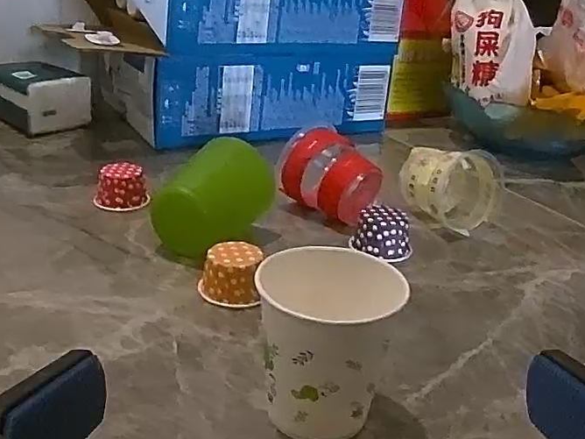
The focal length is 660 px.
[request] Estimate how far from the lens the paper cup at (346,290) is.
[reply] 319 mm
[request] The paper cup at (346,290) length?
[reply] 95 mm
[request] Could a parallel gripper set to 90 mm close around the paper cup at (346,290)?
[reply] yes
